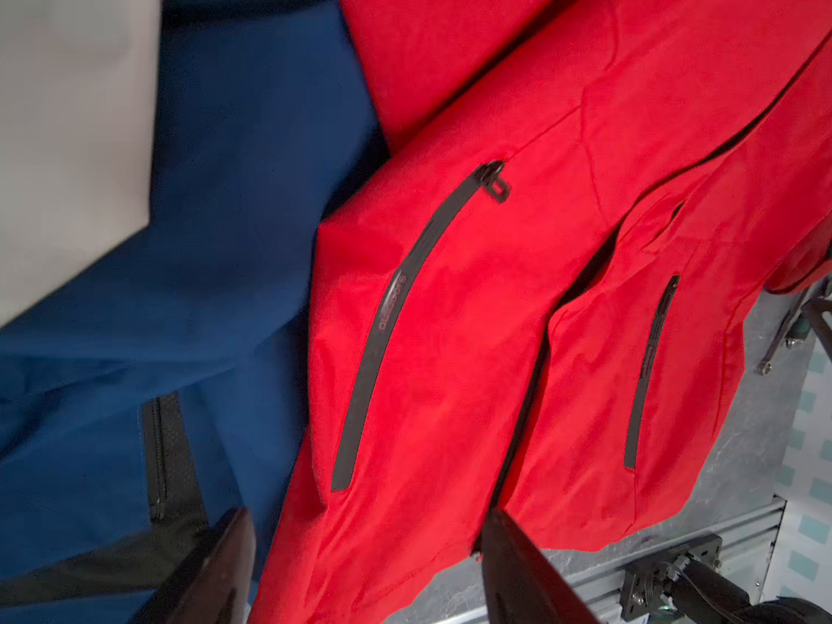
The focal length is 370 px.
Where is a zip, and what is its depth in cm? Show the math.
Pixel: (674, 281)
Opposite edges: (626, 467), (671, 277)
Size in pixels = sqrt((671 - 626)^2 + (467 - 277)^2) = 195 px
True size ≈ 17.1 cm
Depth = focal length * true size / size in pixels = 370 * 17.1 / 195 = 32.4 cm
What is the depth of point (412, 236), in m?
0.156
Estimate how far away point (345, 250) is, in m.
0.146
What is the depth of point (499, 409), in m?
0.260
